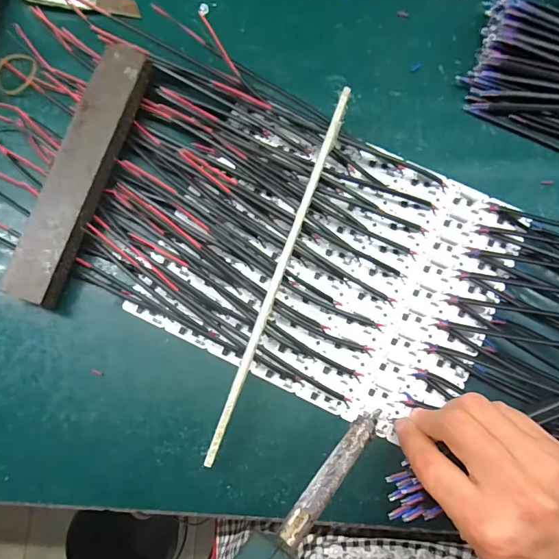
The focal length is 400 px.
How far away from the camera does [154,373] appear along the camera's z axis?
28.2 cm

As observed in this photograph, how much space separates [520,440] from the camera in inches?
7.64

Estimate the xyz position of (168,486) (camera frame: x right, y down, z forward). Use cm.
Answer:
(-7.6, 14.3, 26.2)

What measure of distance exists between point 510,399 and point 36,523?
105.5cm

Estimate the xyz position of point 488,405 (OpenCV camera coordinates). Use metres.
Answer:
(0.116, 0.071, 0.211)

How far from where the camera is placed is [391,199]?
308 mm

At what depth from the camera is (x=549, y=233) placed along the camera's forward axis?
29.7 centimetres

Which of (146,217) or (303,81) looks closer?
(146,217)

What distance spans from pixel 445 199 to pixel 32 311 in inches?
12.60

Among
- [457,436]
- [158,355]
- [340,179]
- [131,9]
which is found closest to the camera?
[457,436]

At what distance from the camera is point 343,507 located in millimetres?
253

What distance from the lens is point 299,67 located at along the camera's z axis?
0.342 metres

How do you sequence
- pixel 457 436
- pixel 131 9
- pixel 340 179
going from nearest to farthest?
1. pixel 457 436
2. pixel 340 179
3. pixel 131 9

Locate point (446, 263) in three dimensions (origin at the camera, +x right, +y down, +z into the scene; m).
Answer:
(0.125, -0.010, 0.294)

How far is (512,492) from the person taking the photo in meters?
0.175

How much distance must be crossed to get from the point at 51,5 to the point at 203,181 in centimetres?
20.1

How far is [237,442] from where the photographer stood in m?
0.267

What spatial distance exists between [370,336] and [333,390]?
48 millimetres

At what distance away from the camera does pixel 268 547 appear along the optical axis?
164 millimetres

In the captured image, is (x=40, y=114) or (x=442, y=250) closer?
(x=442, y=250)

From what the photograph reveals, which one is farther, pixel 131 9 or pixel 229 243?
pixel 131 9

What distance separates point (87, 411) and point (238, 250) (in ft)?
0.511

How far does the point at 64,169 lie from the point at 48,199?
2.4cm
